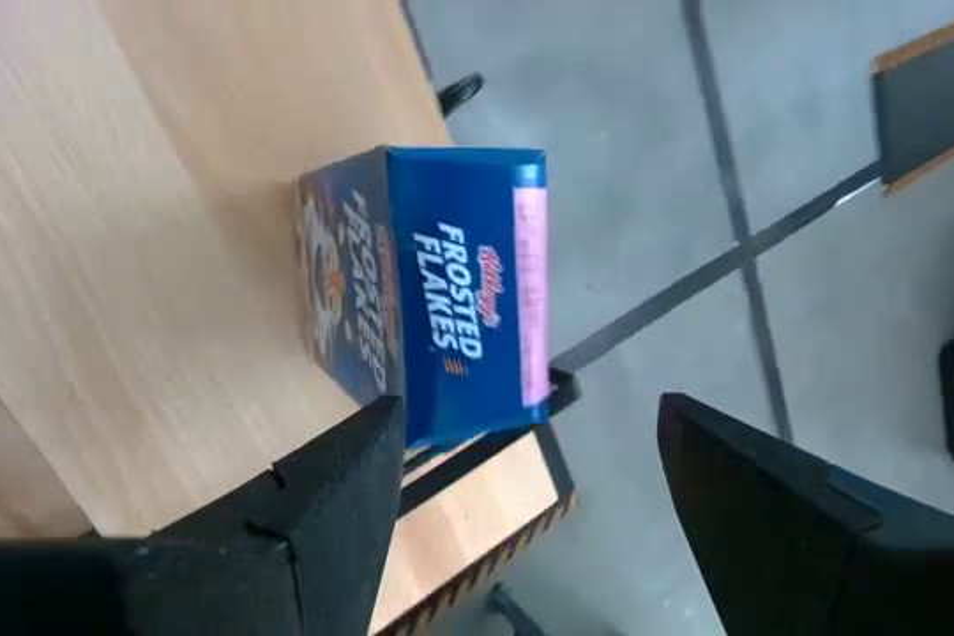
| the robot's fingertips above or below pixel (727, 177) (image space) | Below |
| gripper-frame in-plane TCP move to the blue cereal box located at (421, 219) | Left: 2 centimeters, up: 3 centimeters |
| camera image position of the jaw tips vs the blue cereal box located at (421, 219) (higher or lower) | Lower |
